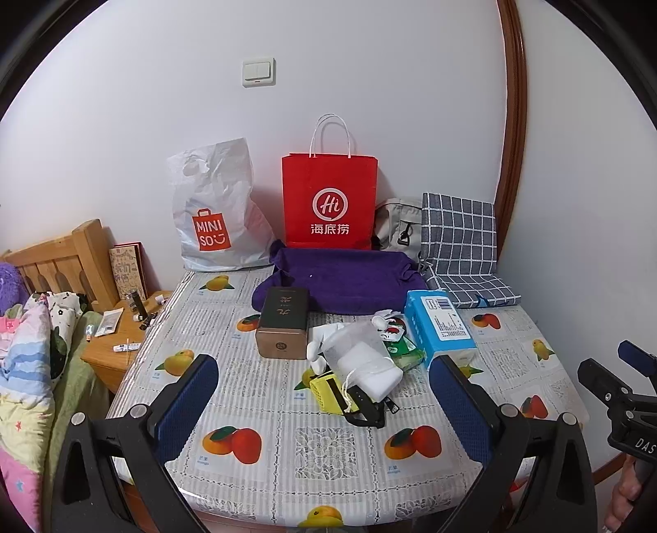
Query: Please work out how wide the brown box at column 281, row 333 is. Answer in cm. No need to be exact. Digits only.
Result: 8
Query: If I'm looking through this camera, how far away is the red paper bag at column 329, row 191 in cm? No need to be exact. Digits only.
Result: 57
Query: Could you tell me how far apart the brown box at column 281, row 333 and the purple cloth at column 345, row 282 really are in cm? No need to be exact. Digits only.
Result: 26
